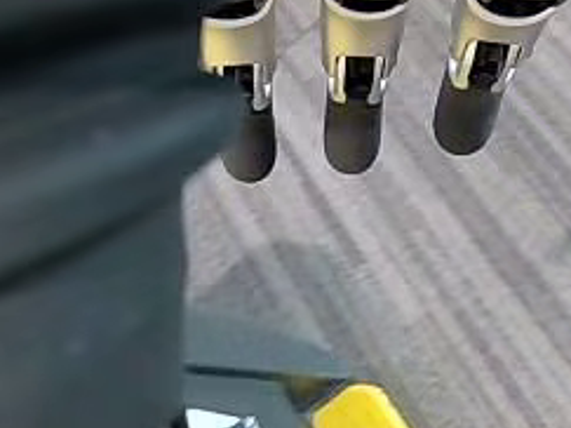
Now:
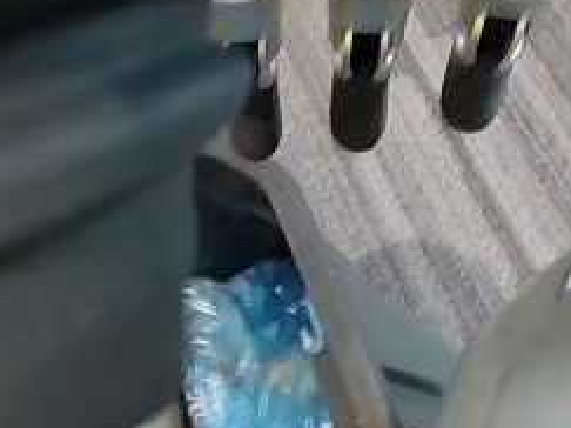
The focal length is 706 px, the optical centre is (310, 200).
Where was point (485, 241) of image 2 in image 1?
[324, 235]
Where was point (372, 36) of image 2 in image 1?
on the gripper
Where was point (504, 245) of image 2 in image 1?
[339, 237]
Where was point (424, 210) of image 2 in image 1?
[273, 216]
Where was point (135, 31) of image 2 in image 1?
on the gripper
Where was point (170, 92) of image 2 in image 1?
on the gripper
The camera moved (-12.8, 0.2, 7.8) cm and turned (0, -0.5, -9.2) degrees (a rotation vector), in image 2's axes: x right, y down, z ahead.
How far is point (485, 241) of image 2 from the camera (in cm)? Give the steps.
Match in image 1: (324, 235)
Lens distortion: small
With the camera's turn undone = (324, 235) rotated by (0, 0.5, 9.2) degrees = (324, 237)
Parallax in x = 324 - 485 = -161 px
Pixels from centre = 324 - 310 = 14 px
Depth = (focal length · move right - pixels from centre · move ahead) / parallax = (706 · (-12.8) - 14 · 7.8) / (-161) = (-9036.8 - 109.2) / (-161) = -9146 / (-161) = 56.8 cm
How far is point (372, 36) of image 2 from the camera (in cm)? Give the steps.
Match in image 1: it moves with the camera, so can't triangulate
Depth by eye ≈ 13.4 cm
